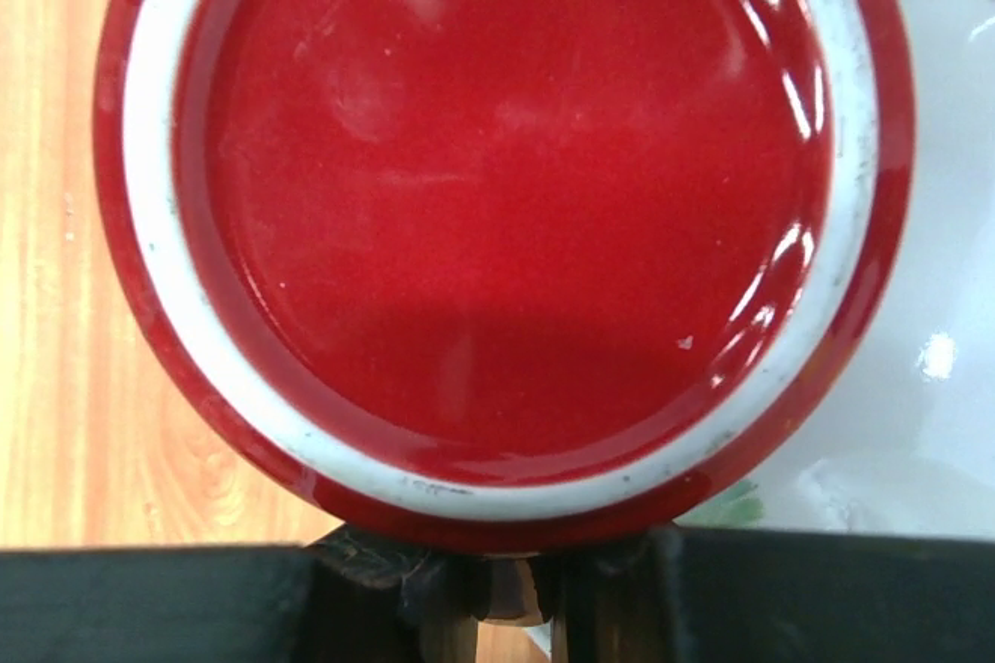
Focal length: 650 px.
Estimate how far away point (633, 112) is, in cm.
6.9
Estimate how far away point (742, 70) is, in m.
0.067
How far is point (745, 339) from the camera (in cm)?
7.1
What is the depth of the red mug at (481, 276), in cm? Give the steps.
Real size ≈ 7.8 cm
Edge pixels: (119, 276), (887, 276)
Size in the image = 887 - 119 = 768 px
Distance = focal length × real size / size in the image = 650 × 7.8 / 768 = 6.6 cm
